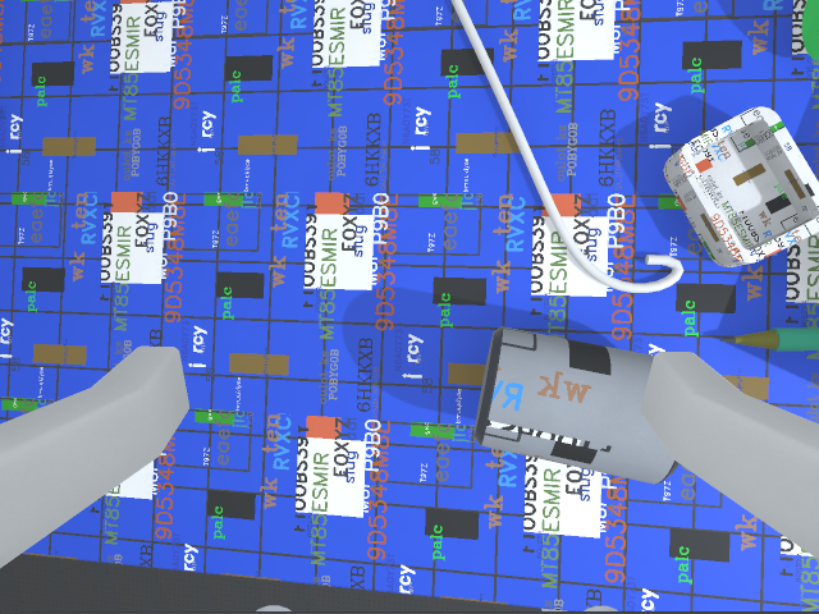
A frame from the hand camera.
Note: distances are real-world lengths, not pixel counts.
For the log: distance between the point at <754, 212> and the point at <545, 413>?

7.7 inches

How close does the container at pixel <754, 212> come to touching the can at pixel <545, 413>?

2.9 inches

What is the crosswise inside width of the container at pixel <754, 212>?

1.9 inches

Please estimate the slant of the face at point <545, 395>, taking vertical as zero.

83 degrees

